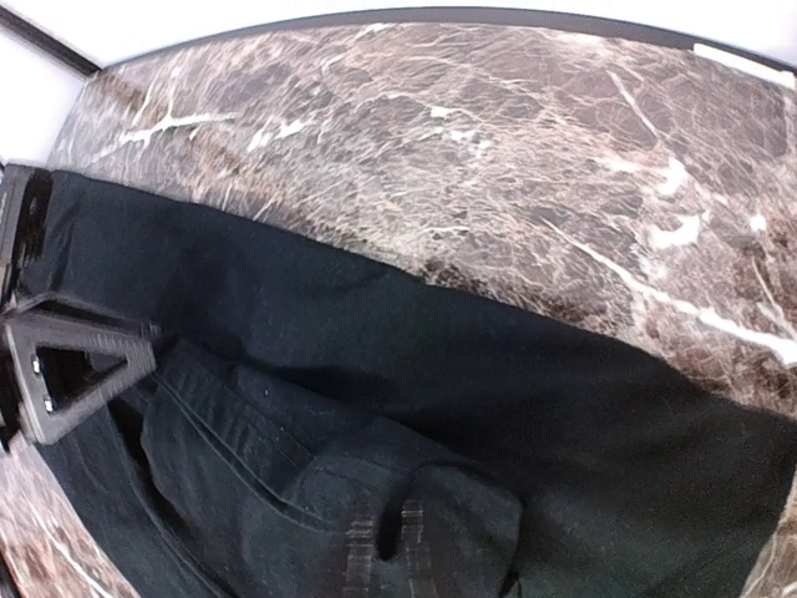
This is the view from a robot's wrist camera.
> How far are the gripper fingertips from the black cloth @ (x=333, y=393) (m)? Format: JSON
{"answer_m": 0.095}
